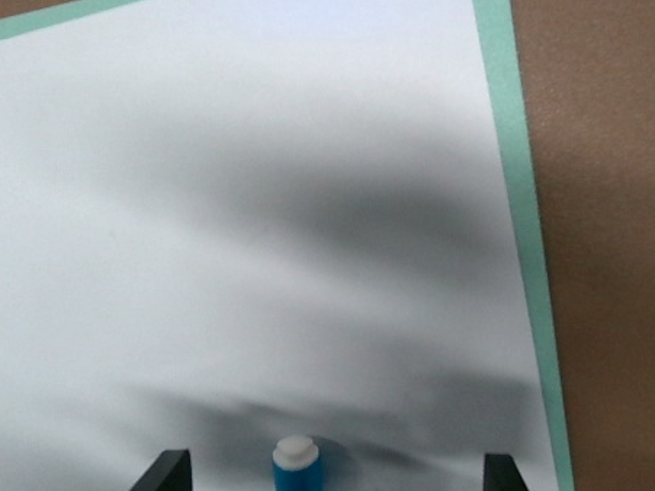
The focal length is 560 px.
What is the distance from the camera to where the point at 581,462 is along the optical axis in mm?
179

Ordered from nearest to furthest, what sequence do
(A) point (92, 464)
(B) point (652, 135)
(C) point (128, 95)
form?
(B) point (652, 135) < (C) point (128, 95) < (A) point (92, 464)

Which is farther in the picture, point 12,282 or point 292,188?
point 12,282

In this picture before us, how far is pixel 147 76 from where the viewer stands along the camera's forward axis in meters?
0.177

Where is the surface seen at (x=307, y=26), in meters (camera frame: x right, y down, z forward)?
(-0.006, -0.064, 0.167)

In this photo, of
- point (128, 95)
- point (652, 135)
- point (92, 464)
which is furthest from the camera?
point (92, 464)

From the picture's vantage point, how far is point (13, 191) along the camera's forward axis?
7.51 inches

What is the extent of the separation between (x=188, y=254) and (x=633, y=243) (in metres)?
0.140

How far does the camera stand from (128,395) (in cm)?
19.8

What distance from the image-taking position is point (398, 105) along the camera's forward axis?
0.167m

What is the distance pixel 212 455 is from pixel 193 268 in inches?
2.65

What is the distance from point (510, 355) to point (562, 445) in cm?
3.7

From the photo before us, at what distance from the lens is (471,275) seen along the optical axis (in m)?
0.172

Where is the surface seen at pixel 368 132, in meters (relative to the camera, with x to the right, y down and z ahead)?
(0.012, -0.034, 0.170)

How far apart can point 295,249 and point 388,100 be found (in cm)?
5.4

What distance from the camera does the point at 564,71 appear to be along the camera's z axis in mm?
159

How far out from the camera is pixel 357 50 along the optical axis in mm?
166

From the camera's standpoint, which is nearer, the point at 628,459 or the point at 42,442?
the point at 628,459

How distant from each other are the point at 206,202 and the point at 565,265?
0.373 feet

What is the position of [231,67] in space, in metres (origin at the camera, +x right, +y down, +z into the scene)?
(-0.028, -0.053, 0.173)

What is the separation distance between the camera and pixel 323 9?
0.165 meters

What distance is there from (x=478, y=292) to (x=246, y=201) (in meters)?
0.078
